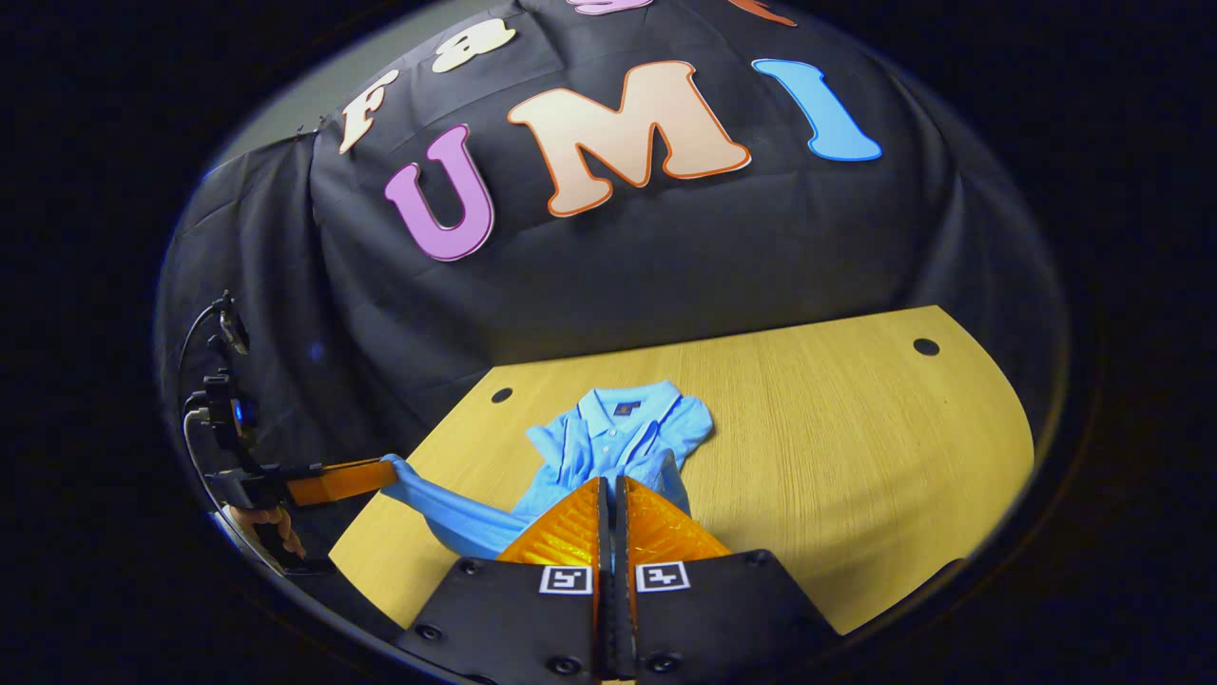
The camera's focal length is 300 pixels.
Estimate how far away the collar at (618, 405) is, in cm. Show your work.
True size ≈ 15.8 cm
Opposite edges: (581, 415), (677, 390)
Size in the image = √((677 - 581)² + (415 - 390)²) = 99 px
Distance = focal length · true size / size in the image = 300 · 15.8 / 99 = 47.9 cm
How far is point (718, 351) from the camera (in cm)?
51.1
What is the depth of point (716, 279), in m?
0.49
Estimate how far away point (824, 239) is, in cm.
38.9
